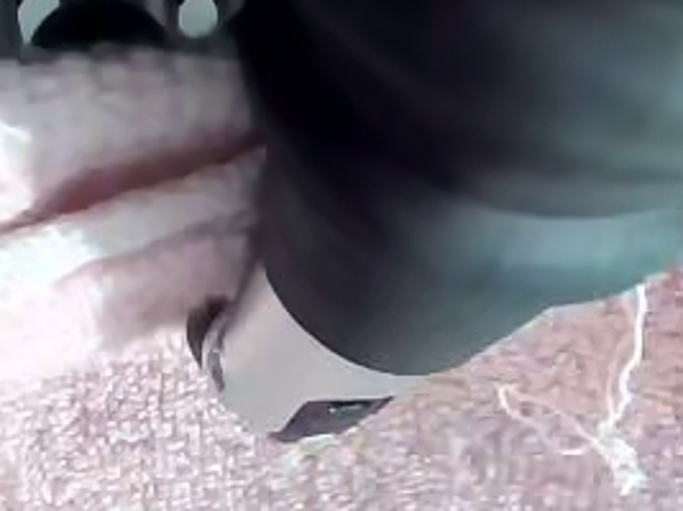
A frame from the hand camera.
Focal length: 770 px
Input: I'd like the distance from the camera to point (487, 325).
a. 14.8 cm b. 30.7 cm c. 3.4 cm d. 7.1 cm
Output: d
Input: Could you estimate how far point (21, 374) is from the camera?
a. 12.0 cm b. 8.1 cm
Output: a
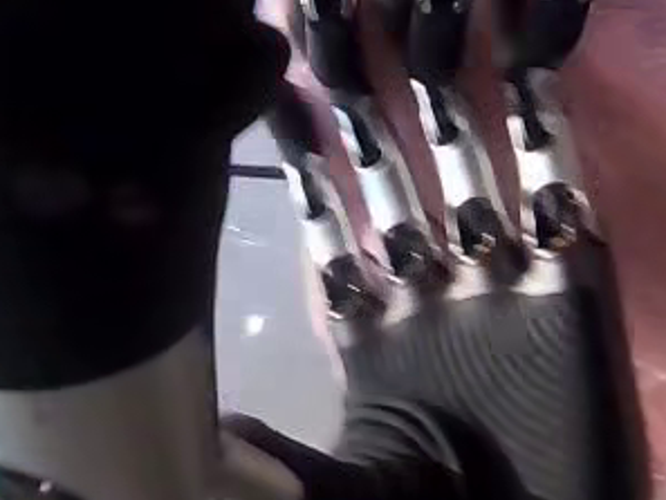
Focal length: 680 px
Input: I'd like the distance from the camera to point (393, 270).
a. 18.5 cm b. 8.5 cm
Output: a
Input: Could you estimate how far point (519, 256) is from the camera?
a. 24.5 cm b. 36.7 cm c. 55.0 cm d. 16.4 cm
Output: d
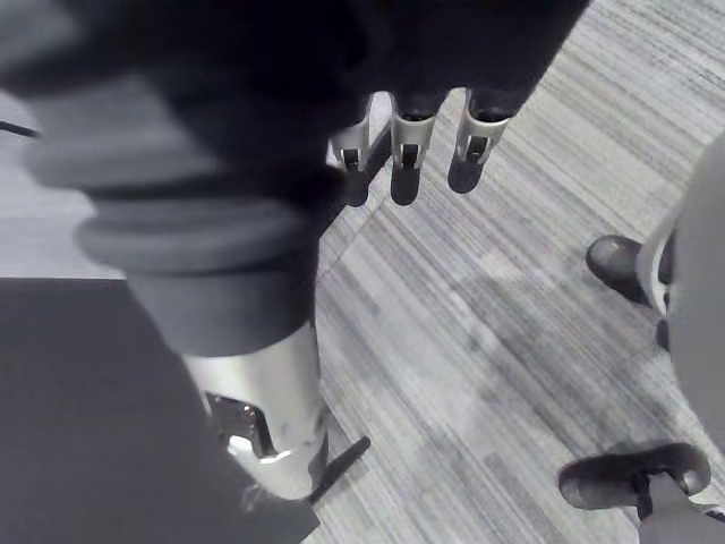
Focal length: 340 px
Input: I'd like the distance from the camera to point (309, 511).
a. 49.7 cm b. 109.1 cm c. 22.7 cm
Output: a
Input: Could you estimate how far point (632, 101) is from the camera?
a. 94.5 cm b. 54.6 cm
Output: b
